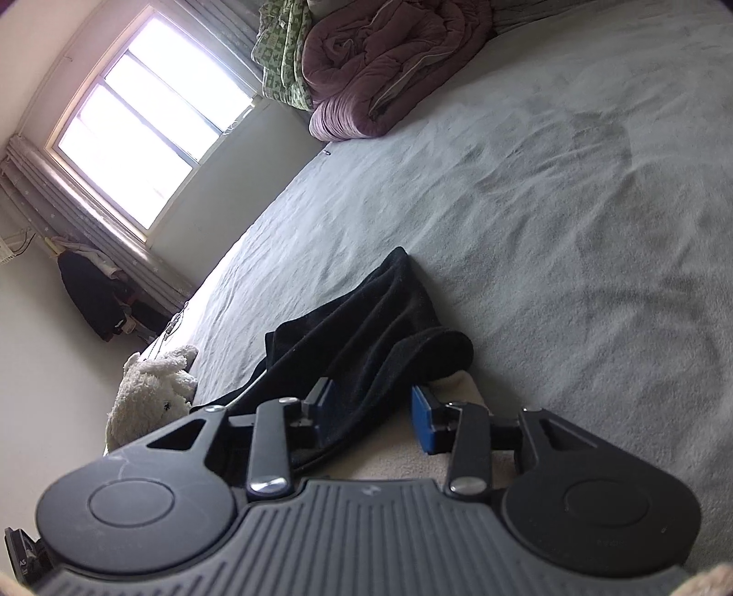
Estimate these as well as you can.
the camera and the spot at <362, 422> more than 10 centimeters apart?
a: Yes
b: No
a
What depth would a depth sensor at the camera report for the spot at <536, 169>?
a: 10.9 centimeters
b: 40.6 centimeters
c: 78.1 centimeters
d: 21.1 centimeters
d
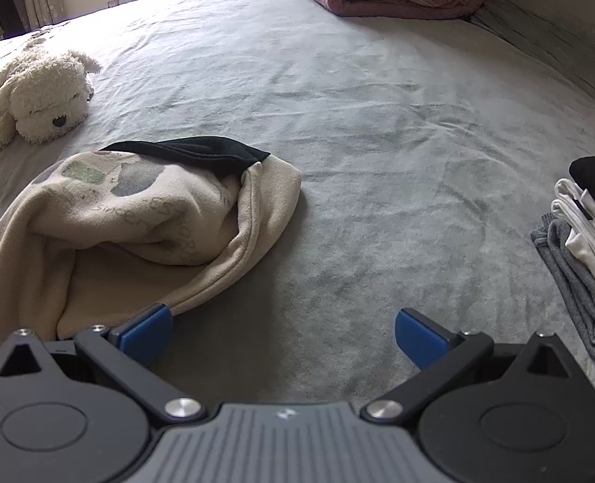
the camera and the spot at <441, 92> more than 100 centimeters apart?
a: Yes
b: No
b
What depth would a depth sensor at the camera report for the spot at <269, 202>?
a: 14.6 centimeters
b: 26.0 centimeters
b
